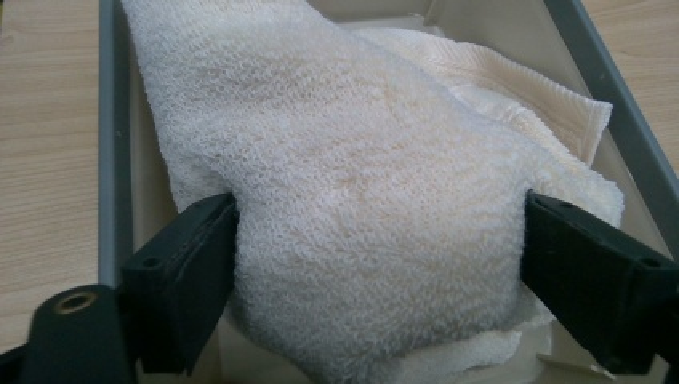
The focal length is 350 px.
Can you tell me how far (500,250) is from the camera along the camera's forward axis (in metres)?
0.084

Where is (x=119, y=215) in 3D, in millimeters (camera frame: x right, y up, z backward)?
(-66, -7, -103)

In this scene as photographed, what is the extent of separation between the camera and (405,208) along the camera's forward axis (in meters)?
0.078

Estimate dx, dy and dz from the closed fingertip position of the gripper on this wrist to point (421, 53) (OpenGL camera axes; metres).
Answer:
(0.042, 0.095, -0.105)

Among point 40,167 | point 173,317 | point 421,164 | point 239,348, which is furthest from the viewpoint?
point 40,167

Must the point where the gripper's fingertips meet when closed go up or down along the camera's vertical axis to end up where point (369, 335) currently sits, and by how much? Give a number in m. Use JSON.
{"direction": "down", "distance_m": 0.024}

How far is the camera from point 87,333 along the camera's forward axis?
0.170ft

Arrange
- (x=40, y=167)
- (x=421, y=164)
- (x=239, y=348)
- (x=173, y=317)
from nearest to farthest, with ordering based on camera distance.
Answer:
1. (x=173, y=317)
2. (x=421, y=164)
3. (x=239, y=348)
4. (x=40, y=167)

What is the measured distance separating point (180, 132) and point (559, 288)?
9.8 cm

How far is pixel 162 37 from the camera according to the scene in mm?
89

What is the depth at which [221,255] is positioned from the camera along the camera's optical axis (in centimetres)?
7.8

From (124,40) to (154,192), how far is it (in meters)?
0.057

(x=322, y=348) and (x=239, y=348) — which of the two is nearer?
(x=322, y=348)

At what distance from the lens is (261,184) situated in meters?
0.081

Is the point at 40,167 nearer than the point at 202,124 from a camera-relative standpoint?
No

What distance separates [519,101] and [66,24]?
0.287 meters

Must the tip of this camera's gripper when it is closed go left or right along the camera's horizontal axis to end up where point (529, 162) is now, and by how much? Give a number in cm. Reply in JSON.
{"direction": "right", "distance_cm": 4.1}

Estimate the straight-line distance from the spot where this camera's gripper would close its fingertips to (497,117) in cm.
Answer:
9.4

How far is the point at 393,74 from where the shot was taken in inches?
3.42

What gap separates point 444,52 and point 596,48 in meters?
0.086

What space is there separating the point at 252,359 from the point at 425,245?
13.4cm

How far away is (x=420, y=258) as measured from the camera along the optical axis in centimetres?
7.8

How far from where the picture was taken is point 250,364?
0.171m

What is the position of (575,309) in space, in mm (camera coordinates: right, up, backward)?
(50, -25, -73)

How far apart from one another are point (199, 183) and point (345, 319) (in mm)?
50

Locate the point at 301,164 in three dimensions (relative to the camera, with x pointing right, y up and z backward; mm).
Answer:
(-9, 7, -80)
